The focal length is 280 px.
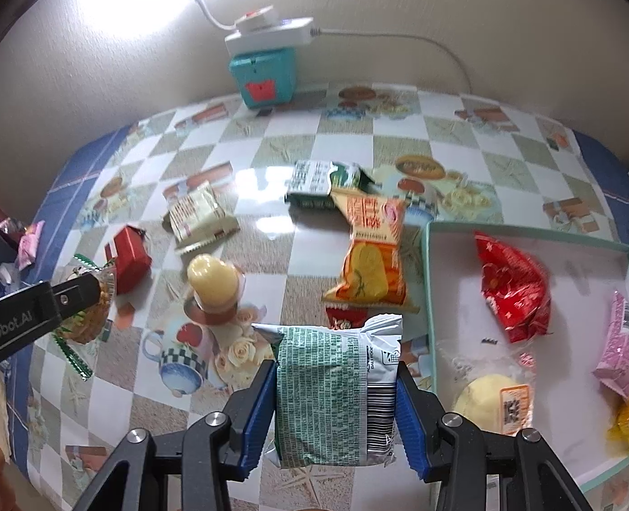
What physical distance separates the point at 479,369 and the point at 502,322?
40 mm

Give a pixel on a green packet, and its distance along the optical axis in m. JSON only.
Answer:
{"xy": [321, 183], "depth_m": 0.235}

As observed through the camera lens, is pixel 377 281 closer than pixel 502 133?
Yes

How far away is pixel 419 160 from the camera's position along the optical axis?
10.73 inches

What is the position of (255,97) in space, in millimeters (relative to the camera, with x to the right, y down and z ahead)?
(-87, -232, 351)

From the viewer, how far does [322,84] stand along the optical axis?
38.1 cm

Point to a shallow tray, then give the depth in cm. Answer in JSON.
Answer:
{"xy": [429, 292], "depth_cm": 17.0}

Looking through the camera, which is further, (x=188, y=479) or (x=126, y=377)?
(x=126, y=377)

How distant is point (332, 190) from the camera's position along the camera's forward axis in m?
0.229

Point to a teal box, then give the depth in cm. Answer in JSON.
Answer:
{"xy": [265, 80], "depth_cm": 32.0}

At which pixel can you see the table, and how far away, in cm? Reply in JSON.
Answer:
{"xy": [281, 255], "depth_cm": 23.4}

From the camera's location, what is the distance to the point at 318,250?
23.2 cm

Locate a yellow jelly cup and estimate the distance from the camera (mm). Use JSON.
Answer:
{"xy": [213, 280], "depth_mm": 197}

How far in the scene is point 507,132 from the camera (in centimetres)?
29.3

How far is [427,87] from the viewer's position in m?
0.345

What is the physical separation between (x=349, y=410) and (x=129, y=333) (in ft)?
0.753

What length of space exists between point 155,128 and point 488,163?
1.682 ft

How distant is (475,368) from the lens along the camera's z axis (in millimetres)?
164

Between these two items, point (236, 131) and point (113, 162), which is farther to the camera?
point (113, 162)

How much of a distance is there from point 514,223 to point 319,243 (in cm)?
19.4

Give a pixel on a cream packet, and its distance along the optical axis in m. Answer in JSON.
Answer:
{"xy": [197, 217], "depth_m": 0.245}

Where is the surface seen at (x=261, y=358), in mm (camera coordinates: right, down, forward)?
(-40, 75, 193)

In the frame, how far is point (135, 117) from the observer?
0.436 metres
